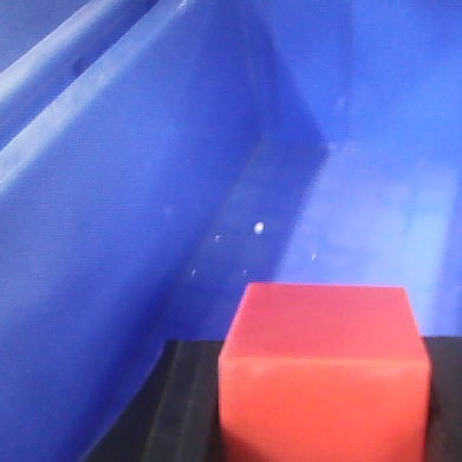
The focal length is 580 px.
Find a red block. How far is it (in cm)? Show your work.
Position in the image: (325, 370)
Opposite edges: (220, 403), (427, 403)
Apparent size = 427 − 220 = 207 px
Real size ≈ 3.2 cm
Distance = focal length × real size / apparent size = 580 × 3.2 / 207 = 9.0 cm
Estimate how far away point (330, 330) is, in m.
0.100
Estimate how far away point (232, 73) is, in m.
0.462
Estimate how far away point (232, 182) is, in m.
0.492
